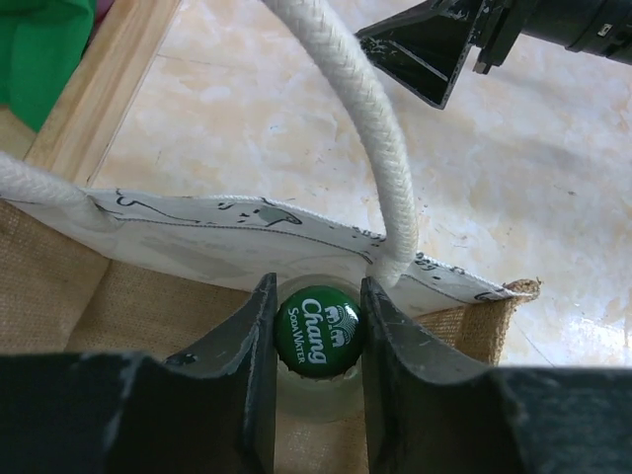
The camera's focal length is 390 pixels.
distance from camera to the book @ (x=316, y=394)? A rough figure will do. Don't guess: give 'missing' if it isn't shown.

missing

I need to know which of the point at (x=429, y=116) and the point at (x=563, y=352) is farther from the camera.

The point at (x=429, y=116)

Give the pixel coordinates of any burlap walls. Don't guess: give 'missing' if it isn't shown.

(x=119, y=307)

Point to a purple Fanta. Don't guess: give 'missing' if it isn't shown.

missing

